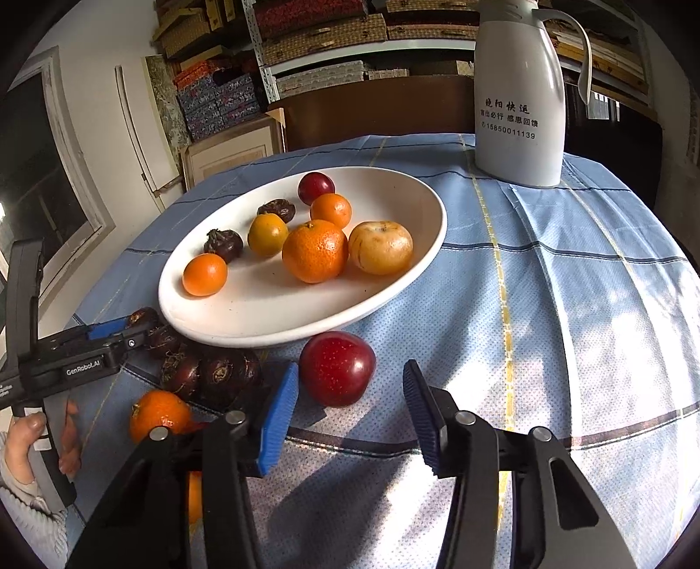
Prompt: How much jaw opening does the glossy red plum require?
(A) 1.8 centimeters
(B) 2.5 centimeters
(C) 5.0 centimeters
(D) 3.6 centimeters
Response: (D)

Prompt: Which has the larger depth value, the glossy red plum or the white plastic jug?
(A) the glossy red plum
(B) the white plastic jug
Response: (B)

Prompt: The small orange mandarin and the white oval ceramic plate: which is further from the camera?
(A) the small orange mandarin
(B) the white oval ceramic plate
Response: (B)

